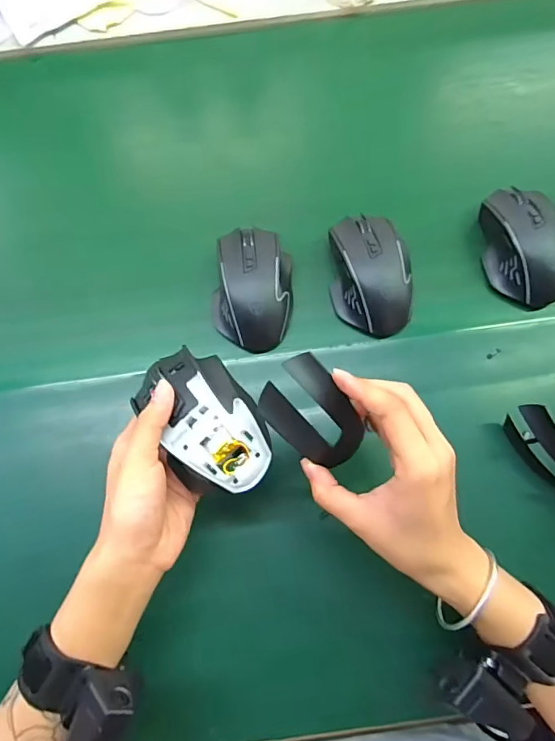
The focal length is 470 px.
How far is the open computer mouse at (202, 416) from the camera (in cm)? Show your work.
Opposite edges: (161, 358), (249, 492)
True span ~ 11.1 cm
Span in the image = sqrt((249 - 161)**2 + (492 - 358)**2) = 160 px
Depth = focal length * true span / span in the image = 470 * 11.1 / 160 = 32.6 cm
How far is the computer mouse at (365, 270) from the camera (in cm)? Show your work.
Opposite edges: (370, 216), (375, 339)
True span ~ 11.3 cm
Span in the image = sqrt((375 - 370)**2 + (339 - 216)**2) = 123 px
Depth = focal length * true span / span in the image = 470 * 11.3 / 123 = 43.2 cm
